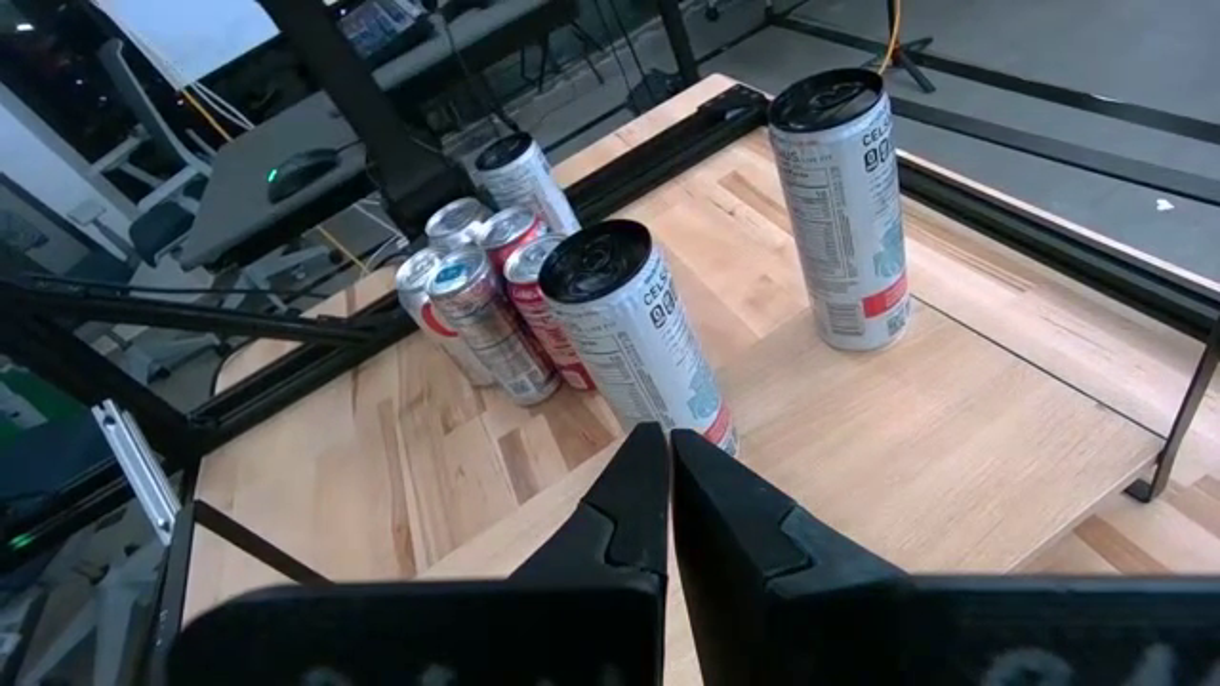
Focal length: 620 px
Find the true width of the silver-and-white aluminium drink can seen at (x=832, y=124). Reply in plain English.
Something like 2.1 inches.
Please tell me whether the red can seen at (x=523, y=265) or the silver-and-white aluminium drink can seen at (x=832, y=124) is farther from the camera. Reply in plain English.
The red can is the farther one.
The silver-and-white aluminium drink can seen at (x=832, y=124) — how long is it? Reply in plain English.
I'd say 6.3 inches.
